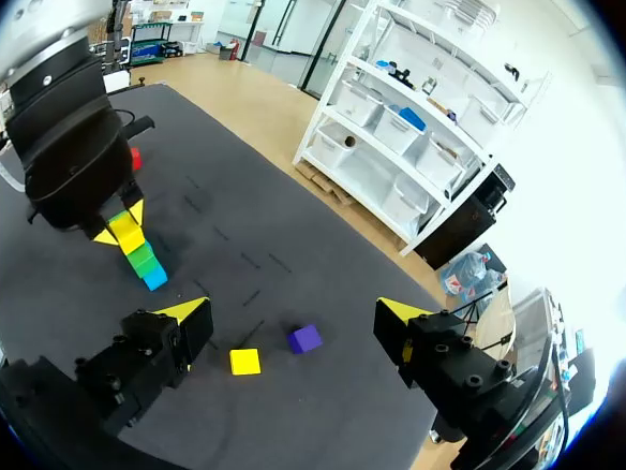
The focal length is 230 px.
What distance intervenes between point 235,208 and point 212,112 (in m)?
1.886

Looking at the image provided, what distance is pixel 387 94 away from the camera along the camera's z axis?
1.408 metres

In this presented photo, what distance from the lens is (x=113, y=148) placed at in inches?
2.64

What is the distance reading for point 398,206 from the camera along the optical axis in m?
1.468

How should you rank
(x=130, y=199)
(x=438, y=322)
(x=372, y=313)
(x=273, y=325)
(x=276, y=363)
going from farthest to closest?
(x=372, y=313) → (x=273, y=325) → (x=276, y=363) → (x=130, y=199) → (x=438, y=322)

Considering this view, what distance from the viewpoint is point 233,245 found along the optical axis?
33.5 centimetres

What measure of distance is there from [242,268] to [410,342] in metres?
0.281

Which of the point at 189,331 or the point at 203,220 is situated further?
the point at 203,220

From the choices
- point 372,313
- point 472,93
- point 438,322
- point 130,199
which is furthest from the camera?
point 472,93

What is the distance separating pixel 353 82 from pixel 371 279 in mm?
1384

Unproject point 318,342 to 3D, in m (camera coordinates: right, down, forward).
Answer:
(0.009, 0.139, 0.269)

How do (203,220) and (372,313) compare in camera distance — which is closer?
(203,220)

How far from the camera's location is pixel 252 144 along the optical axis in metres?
1.664

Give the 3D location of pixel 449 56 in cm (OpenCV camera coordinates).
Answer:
(100.4, -123.9, 100.4)

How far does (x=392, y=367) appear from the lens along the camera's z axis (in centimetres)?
31.4

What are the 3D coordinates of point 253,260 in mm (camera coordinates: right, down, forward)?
(-90, 39, 335)

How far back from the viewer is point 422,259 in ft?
5.478

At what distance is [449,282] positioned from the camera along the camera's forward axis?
1.499 metres

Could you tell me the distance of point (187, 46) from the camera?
7.140 feet

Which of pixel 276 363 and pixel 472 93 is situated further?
pixel 472 93

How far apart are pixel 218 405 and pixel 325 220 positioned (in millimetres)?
368

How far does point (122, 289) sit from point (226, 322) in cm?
15.4

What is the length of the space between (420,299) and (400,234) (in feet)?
3.942
